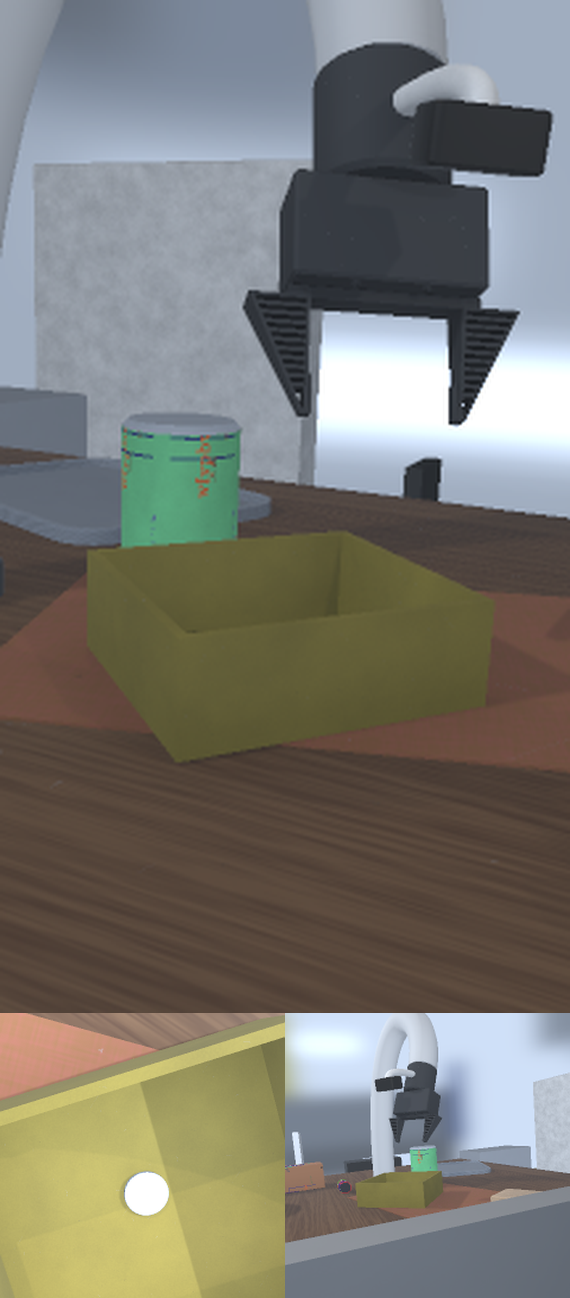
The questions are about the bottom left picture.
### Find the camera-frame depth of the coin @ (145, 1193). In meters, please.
Approx. 0.244 meters.

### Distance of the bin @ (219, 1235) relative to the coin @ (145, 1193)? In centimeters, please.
Approx. 4.3 centimeters.

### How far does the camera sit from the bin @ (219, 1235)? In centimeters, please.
Approx. 25.8 centimeters.

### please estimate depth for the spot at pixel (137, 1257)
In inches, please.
Approx. 9.9 inches.

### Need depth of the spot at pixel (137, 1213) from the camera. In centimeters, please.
Approx. 24.5 centimeters.

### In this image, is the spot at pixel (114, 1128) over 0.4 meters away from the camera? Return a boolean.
False

